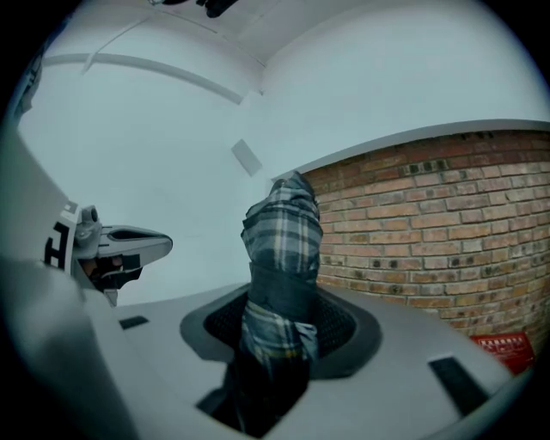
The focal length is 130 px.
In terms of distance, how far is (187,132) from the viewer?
59.1cm

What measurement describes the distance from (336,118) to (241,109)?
2.453 ft

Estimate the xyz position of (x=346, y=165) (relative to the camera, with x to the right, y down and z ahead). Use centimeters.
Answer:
(37.8, -29.1, 63.1)

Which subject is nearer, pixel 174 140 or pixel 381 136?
pixel 381 136

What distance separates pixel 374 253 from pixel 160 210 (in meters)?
1.030

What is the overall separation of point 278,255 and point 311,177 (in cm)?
78.9

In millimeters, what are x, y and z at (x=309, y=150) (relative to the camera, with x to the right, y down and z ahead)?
(167, -351, 617)

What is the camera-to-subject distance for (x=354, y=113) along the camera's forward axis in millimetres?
442

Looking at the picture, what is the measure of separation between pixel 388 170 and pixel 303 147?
0.441m

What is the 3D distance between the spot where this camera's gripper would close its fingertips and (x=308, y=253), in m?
0.045

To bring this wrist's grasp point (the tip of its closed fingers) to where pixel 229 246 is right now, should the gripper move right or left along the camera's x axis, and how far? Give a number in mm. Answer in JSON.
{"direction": "left", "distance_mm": 277}

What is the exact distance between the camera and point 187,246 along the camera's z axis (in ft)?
1.870

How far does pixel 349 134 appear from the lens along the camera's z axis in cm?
47.3

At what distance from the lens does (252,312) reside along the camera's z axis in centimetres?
7.7

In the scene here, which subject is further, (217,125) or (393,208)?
(217,125)

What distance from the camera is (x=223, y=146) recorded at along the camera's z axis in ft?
2.494

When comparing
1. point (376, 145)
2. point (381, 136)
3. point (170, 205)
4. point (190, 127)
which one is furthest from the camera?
point (190, 127)

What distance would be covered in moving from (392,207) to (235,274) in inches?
35.70

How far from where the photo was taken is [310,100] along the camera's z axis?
59.7 centimetres

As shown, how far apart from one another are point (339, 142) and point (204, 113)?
2.840 ft

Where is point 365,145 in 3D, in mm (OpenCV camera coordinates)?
(382, -317, 456)

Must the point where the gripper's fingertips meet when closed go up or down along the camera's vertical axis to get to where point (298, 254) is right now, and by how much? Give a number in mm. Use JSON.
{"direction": "up", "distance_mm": 29}

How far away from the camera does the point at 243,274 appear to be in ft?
2.548

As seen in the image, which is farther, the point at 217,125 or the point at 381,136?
the point at 217,125

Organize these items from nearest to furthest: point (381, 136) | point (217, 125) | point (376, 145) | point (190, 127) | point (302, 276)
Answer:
point (302, 276), point (381, 136), point (376, 145), point (190, 127), point (217, 125)

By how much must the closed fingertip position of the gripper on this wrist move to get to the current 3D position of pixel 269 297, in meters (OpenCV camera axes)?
(0.002, -0.001, -0.030)

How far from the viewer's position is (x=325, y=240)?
702mm
